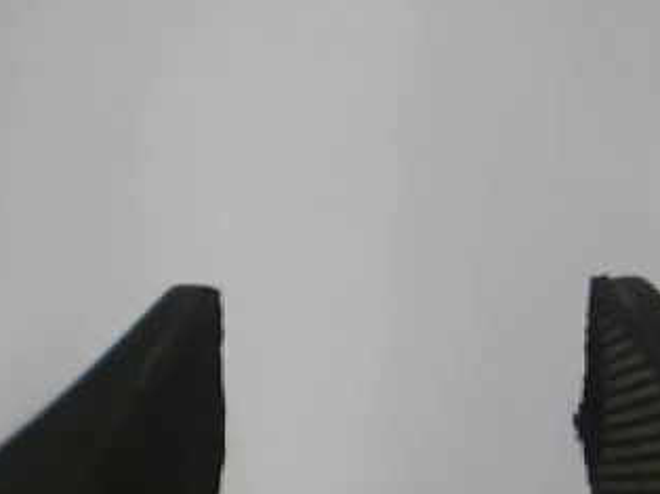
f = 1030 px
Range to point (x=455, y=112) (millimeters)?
424 millimeters.

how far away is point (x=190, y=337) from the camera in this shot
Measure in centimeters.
10.5 centimeters.

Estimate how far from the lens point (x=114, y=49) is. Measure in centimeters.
44.9 centimeters.

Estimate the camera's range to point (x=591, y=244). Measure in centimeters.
39.0 centimeters.

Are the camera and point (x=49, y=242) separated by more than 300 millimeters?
Yep.

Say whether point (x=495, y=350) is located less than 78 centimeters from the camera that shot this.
Yep.

